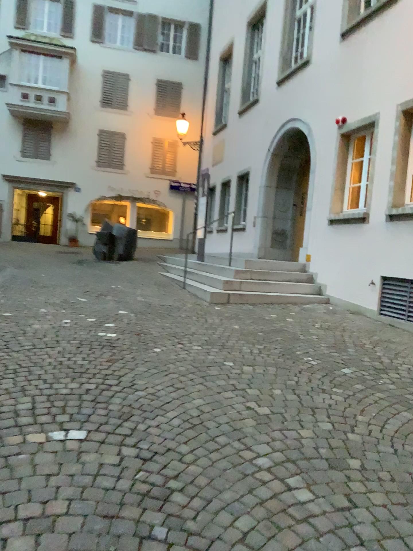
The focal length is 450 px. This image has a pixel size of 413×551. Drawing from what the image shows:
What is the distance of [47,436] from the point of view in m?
2.53

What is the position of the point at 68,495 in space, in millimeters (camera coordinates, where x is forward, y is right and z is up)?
(2053, -618, -1019)

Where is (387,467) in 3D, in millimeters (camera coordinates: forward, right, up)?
(2512, 1003, -1092)

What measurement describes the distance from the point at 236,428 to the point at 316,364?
1595 mm

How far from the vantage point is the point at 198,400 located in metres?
3.23

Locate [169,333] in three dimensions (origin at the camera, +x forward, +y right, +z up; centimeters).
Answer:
(487, -38, -69)

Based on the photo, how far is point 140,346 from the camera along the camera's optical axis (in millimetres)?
4355

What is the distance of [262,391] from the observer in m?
3.46

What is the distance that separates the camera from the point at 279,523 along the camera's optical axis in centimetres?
201

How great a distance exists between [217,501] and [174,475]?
0.28 meters

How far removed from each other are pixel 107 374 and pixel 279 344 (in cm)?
195

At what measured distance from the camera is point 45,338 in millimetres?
4332

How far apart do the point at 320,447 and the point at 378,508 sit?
0.54 meters

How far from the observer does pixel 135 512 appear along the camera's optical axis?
1.98 m

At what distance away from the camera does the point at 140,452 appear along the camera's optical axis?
8.14 feet

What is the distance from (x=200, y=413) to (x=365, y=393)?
55.2 inches

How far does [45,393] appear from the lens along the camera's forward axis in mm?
3096
